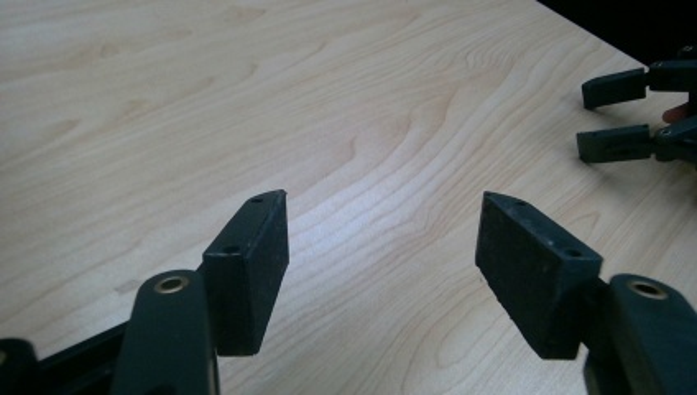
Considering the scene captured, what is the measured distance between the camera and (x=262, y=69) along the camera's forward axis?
0.841ft

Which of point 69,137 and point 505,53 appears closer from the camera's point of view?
point 69,137

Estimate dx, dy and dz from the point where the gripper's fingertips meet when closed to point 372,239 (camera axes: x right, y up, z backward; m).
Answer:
(0.003, -0.015, -0.078)

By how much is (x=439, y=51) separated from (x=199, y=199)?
0.237 meters

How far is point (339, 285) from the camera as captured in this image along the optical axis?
0.571 ft

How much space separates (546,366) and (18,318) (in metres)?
0.231

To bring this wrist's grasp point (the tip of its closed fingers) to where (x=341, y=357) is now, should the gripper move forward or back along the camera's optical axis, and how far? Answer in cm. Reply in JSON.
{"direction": "forward", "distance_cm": 4.2}

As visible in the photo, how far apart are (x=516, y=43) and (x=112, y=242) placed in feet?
1.199

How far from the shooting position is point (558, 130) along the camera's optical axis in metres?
0.273

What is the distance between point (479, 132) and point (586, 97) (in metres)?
0.112

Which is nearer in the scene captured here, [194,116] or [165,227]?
[165,227]

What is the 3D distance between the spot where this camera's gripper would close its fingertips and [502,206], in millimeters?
38

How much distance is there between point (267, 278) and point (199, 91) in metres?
0.192

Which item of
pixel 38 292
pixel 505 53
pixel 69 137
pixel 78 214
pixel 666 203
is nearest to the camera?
pixel 38 292

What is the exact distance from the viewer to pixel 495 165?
240 millimetres

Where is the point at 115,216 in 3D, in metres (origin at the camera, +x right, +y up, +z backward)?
(-0.115, -0.009, -0.176)

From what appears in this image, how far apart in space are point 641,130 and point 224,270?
0.265 metres

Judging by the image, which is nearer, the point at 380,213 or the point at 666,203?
the point at 380,213

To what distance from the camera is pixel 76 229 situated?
168 millimetres

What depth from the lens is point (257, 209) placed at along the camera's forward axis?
3.58 inches

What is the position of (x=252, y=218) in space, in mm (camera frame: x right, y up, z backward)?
(-23, -5, -86)

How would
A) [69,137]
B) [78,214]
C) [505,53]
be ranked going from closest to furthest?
[78,214] → [69,137] → [505,53]

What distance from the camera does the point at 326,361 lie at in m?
0.154

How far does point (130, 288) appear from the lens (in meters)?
0.157

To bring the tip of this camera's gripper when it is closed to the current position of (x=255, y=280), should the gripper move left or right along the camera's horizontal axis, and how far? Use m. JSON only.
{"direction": "left", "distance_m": 0.029}

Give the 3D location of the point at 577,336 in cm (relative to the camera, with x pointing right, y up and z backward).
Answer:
(4.6, -2.8, -7.2)

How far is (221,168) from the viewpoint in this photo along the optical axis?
202mm
